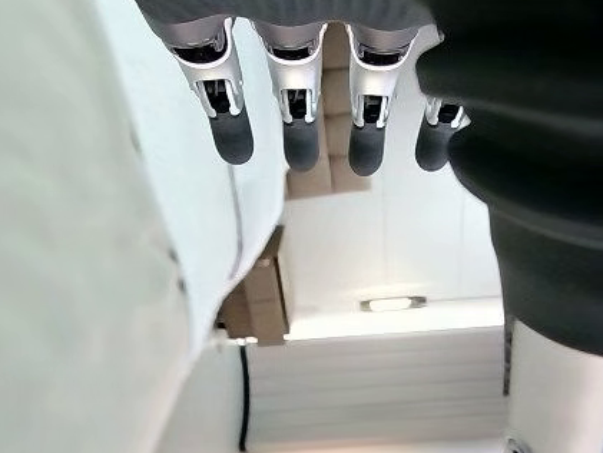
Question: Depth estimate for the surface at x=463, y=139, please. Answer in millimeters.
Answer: 63 mm

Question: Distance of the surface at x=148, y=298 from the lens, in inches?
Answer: 21 in

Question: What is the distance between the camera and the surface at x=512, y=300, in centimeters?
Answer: 6 cm

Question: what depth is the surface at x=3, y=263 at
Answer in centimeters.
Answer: 31 cm

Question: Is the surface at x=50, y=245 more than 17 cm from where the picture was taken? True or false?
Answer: True

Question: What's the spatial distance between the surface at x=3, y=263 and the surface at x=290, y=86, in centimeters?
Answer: 26 cm

